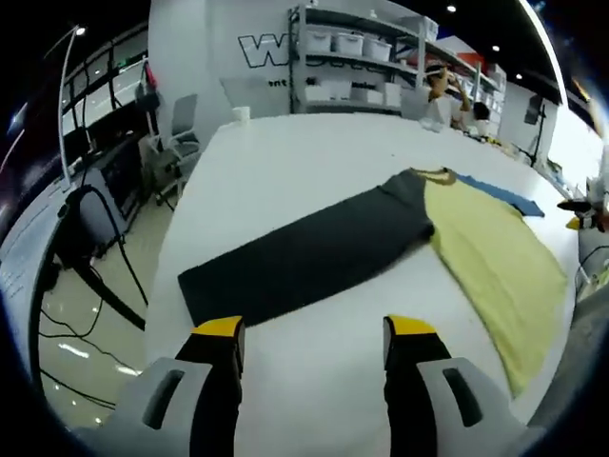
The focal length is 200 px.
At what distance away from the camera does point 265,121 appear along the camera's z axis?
2.469ft

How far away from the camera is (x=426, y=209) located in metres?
0.281

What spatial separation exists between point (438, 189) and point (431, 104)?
59.48 inches

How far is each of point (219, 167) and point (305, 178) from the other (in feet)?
0.668

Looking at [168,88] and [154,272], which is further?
[168,88]

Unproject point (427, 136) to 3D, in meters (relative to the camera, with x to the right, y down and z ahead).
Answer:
(0.517, -0.394, 0.701)

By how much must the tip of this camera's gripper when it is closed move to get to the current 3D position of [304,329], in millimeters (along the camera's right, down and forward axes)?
(0, 36, 32)

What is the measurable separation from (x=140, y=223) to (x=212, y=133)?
1.337m

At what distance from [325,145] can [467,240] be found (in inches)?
15.76

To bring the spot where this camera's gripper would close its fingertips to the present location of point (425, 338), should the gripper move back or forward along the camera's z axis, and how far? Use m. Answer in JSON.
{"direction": "back", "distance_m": 0.052}

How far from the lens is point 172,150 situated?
56.04 inches

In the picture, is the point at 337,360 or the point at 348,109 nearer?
the point at 337,360

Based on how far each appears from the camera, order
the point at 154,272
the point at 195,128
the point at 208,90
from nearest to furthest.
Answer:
the point at 154,272 < the point at 208,90 < the point at 195,128

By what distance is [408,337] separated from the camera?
0.076 m

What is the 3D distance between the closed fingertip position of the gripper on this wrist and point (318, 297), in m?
0.057

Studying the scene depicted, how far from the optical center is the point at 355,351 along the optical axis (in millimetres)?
139

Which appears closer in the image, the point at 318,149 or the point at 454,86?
the point at 318,149

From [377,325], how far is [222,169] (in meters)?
0.397

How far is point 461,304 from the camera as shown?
160 mm

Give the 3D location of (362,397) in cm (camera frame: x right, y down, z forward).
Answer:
(4.0, 12.8, 10.8)

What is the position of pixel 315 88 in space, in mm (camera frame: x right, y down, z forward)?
(70, -1406, 1692)

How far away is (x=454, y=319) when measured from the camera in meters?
0.149

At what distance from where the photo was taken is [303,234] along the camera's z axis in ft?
0.786

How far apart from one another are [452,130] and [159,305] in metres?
1.618

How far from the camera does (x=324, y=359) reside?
136mm

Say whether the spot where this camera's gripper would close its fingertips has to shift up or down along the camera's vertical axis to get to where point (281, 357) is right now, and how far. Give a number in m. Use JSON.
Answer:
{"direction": "down", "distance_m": 0.053}

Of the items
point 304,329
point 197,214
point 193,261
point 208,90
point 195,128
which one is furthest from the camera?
point 195,128
